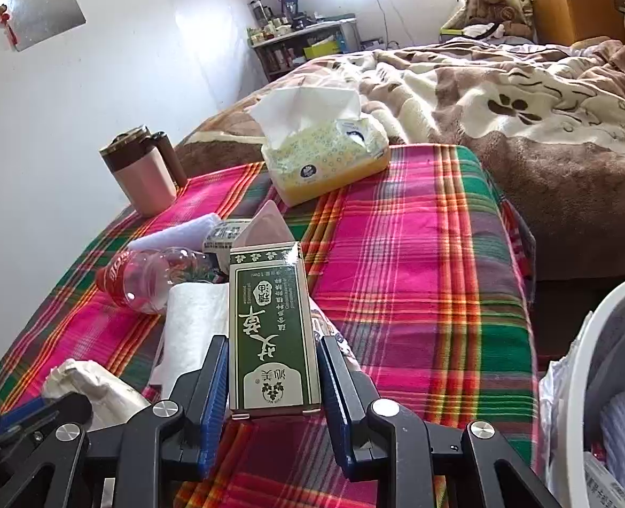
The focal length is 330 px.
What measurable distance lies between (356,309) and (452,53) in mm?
1316

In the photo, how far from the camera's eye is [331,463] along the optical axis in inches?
5.91

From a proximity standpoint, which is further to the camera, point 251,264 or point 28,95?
point 28,95

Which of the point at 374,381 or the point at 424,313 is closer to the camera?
the point at 374,381

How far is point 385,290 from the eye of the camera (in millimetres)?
234

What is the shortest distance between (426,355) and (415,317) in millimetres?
30

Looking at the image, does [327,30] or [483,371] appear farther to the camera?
[327,30]

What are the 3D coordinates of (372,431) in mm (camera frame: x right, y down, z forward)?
(16, 44, 73)

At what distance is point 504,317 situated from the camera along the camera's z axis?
186 mm

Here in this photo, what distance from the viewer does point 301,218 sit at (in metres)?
0.336

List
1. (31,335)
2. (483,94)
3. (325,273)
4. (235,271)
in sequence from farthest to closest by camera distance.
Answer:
(483,94)
(31,335)
(325,273)
(235,271)

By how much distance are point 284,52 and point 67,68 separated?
1633 mm

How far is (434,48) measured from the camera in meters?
1.167

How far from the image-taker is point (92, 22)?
38.59 inches

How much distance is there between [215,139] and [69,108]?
88.4 cm

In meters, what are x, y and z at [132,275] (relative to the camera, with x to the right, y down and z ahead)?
(-0.153, 0.018, 0.251)

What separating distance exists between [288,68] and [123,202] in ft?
5.338

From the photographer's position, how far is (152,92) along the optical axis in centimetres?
137.4

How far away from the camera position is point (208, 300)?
0.194m

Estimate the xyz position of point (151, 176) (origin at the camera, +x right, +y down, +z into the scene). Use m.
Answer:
(-0.237, -0.119, 0.440)

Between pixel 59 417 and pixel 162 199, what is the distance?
0.407 meters

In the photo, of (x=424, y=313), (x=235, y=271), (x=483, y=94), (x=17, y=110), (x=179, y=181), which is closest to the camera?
(x=235, y=271)

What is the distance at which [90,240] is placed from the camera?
3.794ft
